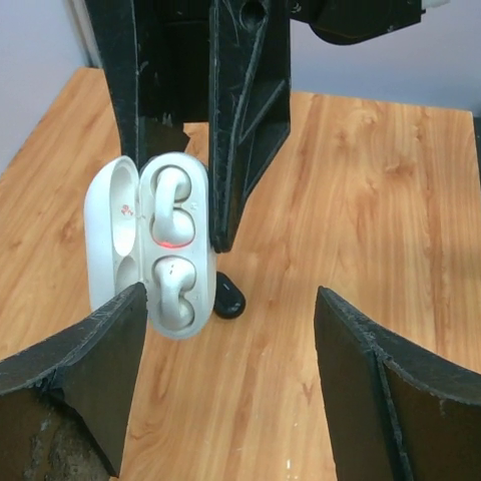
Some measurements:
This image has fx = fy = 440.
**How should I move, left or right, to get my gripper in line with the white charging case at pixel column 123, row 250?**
Left

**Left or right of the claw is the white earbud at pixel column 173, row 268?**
Left

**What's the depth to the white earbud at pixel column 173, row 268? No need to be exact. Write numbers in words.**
Six inches

